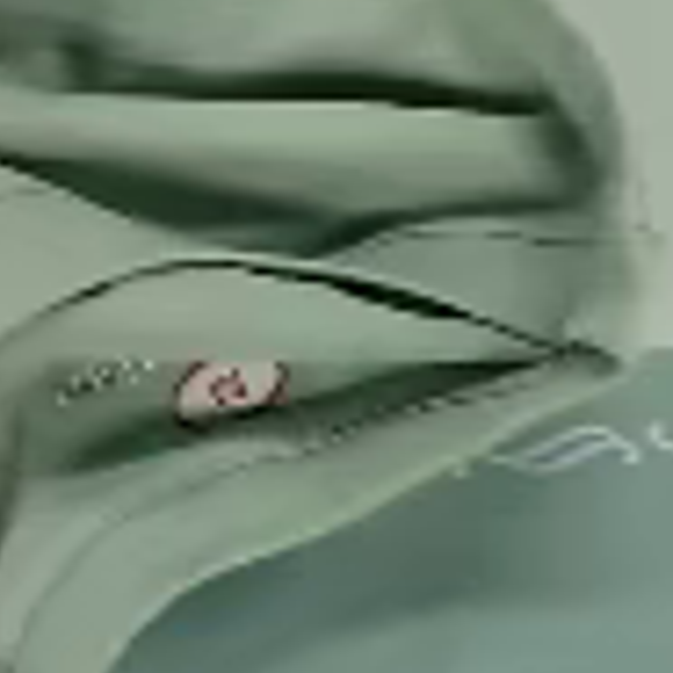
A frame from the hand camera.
Looking through the camera, point (155, 379) is about 356 mm away.
The distance from the camera to point (97, 162) is 359 mm.
The camera is separated from point (336, 206) by 356 mm.
